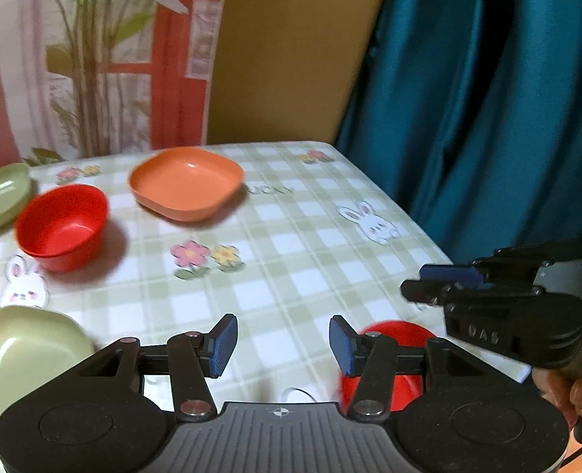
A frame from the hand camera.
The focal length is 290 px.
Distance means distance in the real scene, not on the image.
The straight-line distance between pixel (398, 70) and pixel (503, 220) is 0.325 m.
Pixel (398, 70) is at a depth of 0.467 m.
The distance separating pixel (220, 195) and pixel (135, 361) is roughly 0.323 m.
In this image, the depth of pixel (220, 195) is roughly 0.380 m.
